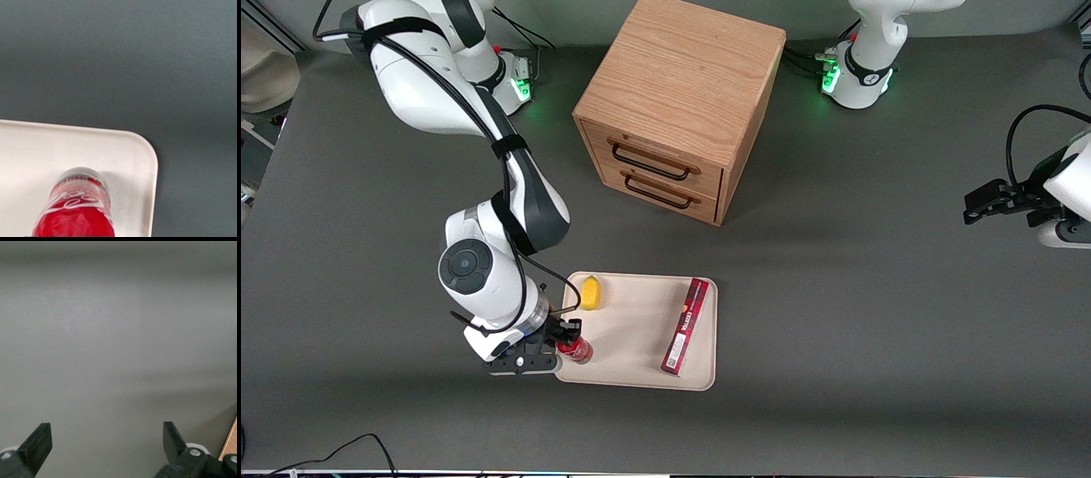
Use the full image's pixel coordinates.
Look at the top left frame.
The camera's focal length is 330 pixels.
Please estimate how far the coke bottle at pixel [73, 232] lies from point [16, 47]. 9.8in
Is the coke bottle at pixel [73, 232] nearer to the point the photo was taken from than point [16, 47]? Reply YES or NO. YES
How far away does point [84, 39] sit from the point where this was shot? 13.8in
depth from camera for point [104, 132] 13.2in
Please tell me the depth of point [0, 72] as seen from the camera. 13.5in
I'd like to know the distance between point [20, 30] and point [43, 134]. 4.6in
